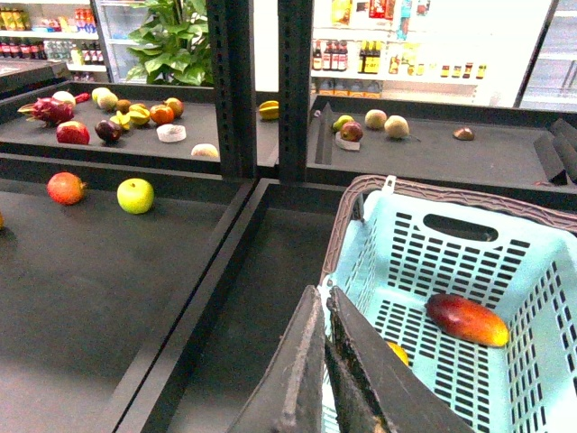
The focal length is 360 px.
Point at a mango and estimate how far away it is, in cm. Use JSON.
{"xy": [462, 317], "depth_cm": 54.4}
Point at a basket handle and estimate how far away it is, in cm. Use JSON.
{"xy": [365, 184], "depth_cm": 39.4}
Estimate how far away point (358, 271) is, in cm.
49.9
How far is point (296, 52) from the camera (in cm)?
72.8
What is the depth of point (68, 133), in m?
1.154
